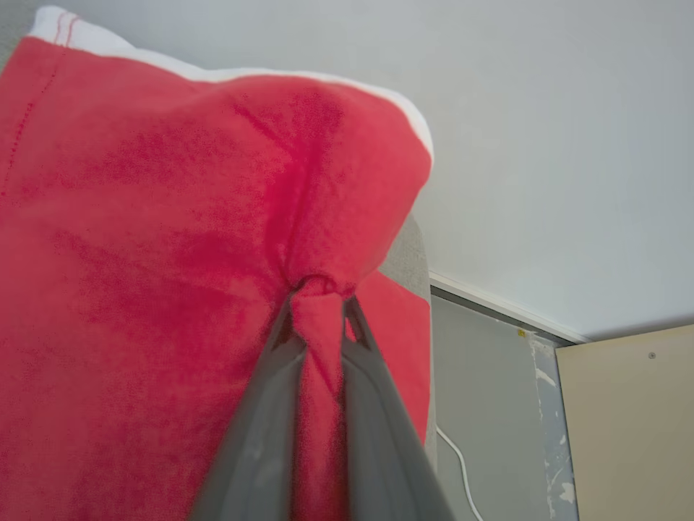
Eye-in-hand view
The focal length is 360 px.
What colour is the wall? The wall is a pale grey-white.
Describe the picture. A grey gripper pinches a red cloth with a white edge on a grey surface, with a pale wall, a grey floor and a cream panel beyond.
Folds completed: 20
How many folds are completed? 20 folds
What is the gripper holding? A piece of red fabric.
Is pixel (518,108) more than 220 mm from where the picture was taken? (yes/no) Yes
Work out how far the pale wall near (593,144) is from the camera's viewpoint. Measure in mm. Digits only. 383
